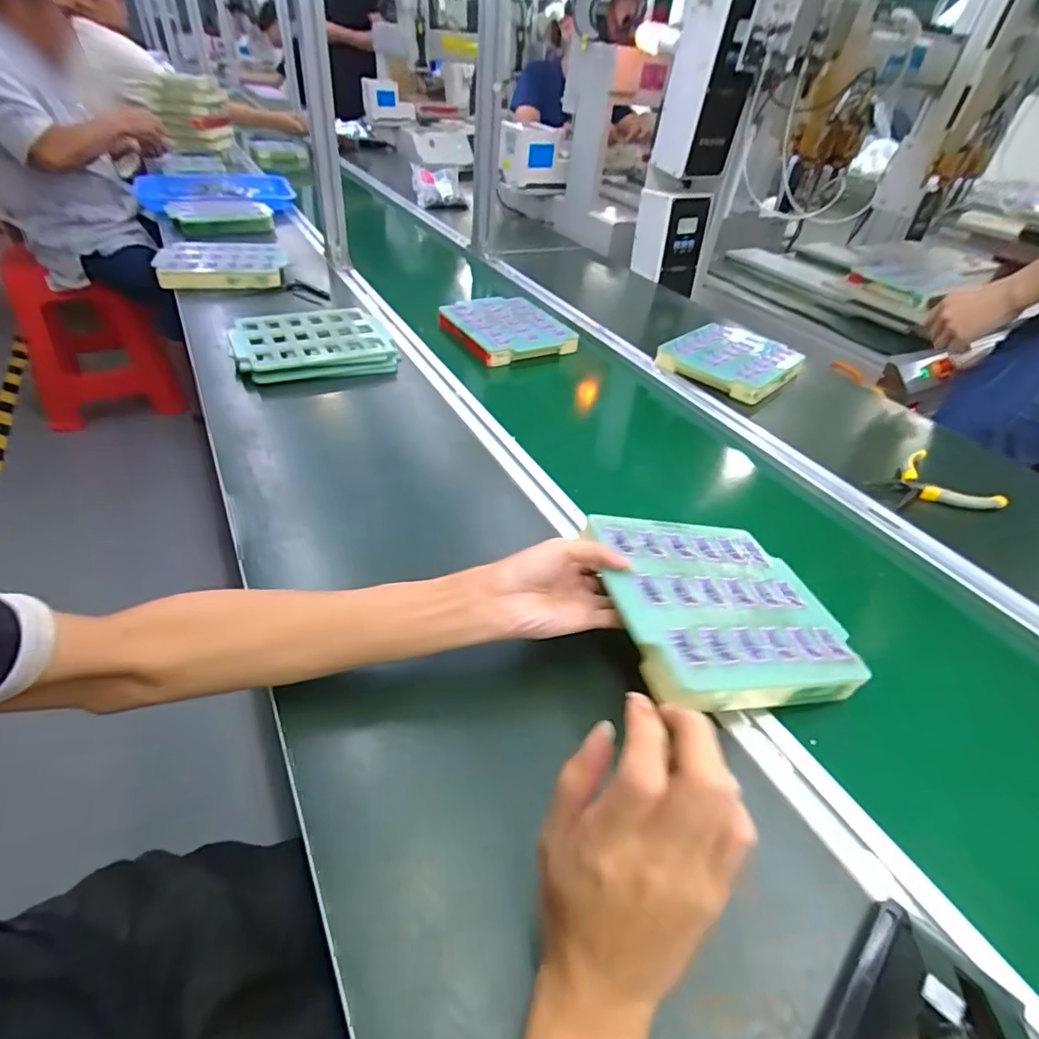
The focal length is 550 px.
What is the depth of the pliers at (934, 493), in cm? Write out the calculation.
Edge pixels: (908, 456), (1002, 509)
Physical span across the view ≈ 13.5 cm
Apparent span = √((1002 − 908)² + (509 − 456)²) = 108 px
Depth = focal length × physical span ÷ apparent span = 550 × 13.5 ÷ 108 = 68.8 cm
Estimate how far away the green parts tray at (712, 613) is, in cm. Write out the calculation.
Edge pixels: (589, 517), (870, 677)
Physical span across the view ≈ 27.1 cm
Apparent span = √((870 − 589)² + (677 − 517)²) = 323 px
Depth = focal length × physical span ÷ apparent span = 550 × 27.1 ÷ 323 = 46.1 cm
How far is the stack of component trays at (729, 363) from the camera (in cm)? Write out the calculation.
Edge pixels: (655, 363), (805, 359)
Physical span across the view ≈ 25.3 cm
Apparent span = √((805 − 655)² + (363 − 359)²) = 150 px
Depth = focal length × physical span ÷ apparent span = 550 × 25.3 ÷ 150 = 92.8 cm
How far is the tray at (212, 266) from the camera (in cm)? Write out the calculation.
Edge pixels: (152, 265), (286, 265)
Physical span across the view ≈ 25.8 cm
Apparent span = 286 − 152 = 134 px
Depth = focal length × physical span ÷ apparent span = 550 × 25.8 ÷ 134 = 105.9 cm
